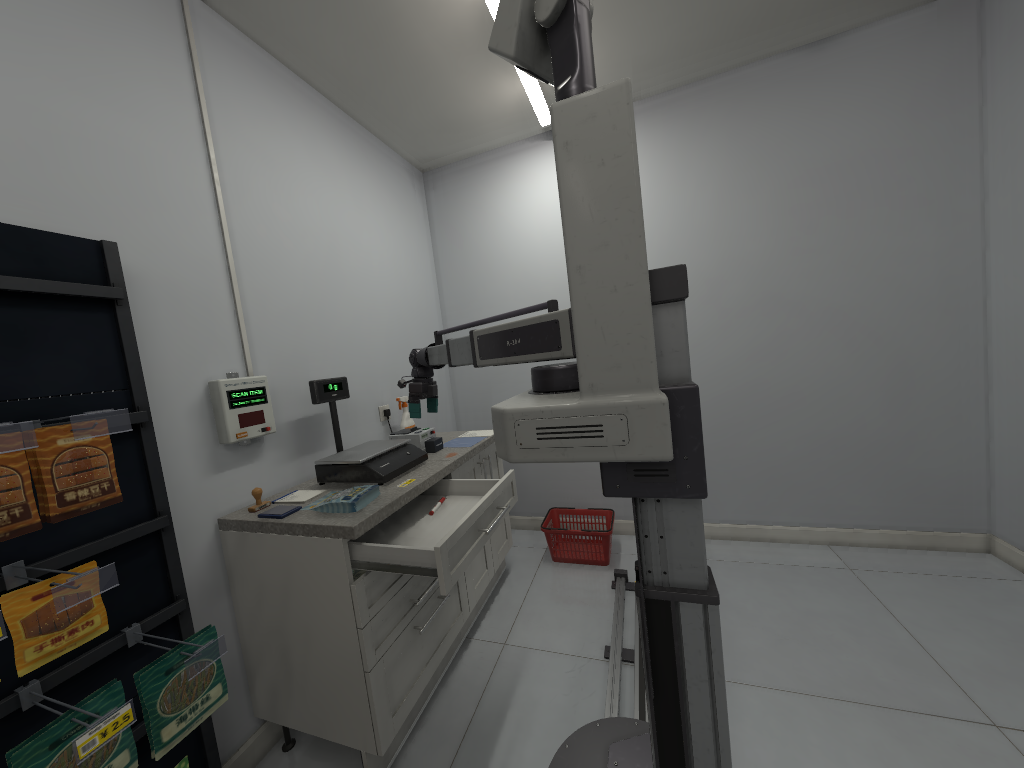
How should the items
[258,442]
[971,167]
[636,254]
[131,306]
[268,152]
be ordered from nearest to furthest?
[636,254] → [131,306] → [258,442] → [268,152] → [971,167]

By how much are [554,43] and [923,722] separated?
206.7 centimetres

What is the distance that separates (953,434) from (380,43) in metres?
3.327

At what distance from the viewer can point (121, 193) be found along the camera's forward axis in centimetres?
105.1

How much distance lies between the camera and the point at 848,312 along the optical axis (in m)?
1.926

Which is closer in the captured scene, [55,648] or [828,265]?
[55,648]

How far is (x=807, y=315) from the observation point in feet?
6.514

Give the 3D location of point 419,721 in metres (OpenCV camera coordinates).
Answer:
(-0.340, 1.242, 1.326)

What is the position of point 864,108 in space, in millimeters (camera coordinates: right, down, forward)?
(1774, -1387, 1814)

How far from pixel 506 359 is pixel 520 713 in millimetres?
1349

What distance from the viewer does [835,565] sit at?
74.35 inches

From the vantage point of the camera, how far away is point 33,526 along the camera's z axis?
66.8 cm

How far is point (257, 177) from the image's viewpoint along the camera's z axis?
4.749 feet

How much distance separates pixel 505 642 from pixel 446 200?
2721 millimetres

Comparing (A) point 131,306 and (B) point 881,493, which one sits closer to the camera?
(A) point 131,306

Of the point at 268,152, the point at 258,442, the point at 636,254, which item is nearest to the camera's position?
the point at 636,254

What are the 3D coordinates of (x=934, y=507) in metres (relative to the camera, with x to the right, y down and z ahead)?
(2.226, 0.651, 1.899)

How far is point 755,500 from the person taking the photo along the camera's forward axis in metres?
2.170

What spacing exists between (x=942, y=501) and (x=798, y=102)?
2224 millimetres

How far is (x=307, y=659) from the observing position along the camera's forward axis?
1136 mm

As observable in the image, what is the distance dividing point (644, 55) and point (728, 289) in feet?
4.199

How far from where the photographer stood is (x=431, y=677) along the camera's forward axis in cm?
143.5

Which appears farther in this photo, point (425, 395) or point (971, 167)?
point (971, 167)
